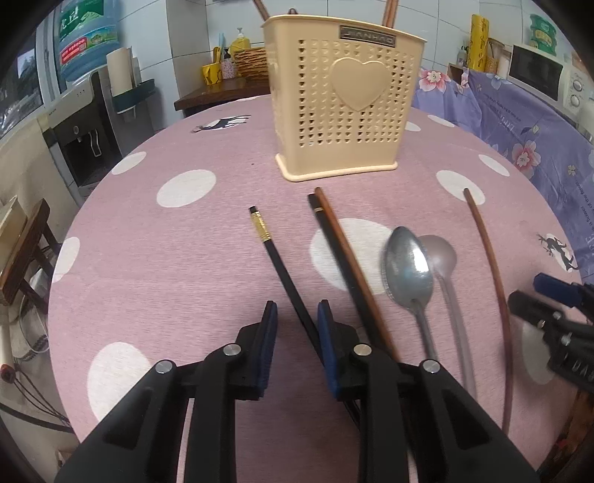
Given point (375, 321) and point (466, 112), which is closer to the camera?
point (375, 321)

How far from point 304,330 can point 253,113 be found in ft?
1.314

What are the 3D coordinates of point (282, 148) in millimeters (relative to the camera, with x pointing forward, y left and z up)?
(204, 14, 97)

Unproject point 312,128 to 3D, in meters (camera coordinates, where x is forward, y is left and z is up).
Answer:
(0.177, -0.012, 0.104)

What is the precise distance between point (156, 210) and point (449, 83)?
0.920 m

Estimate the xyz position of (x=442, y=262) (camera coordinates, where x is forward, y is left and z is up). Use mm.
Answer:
(146, -109, -10)

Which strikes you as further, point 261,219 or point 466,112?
point 466,112

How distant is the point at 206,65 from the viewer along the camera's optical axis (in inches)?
28.33

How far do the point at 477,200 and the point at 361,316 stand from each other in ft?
0.698

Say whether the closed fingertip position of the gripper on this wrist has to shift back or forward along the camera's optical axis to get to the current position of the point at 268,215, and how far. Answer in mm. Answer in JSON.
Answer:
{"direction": "forward", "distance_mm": 53}

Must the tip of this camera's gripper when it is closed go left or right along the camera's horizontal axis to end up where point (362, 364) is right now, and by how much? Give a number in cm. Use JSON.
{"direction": "right", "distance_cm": 2.3}

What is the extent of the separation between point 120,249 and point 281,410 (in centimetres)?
19.0

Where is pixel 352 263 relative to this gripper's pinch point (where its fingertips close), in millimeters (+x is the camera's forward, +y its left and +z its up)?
(16, -36, 26)

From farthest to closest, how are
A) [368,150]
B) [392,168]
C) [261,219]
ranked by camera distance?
[392,168]
[368,150]
[261,219]

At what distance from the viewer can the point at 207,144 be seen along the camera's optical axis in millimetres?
286

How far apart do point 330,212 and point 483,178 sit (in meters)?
0.261

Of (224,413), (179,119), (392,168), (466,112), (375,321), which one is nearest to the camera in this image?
(224,413)

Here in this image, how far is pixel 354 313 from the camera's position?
0.127 metres

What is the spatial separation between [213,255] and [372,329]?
0.118 meters

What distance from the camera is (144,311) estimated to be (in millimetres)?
127

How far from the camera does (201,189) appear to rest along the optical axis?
212 millimetres

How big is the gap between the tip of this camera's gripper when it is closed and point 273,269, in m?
0.032

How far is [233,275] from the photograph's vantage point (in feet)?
0.480

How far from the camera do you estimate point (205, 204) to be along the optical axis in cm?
19.6

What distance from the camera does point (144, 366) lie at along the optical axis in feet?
0.337

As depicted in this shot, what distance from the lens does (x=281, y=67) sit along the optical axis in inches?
5.05
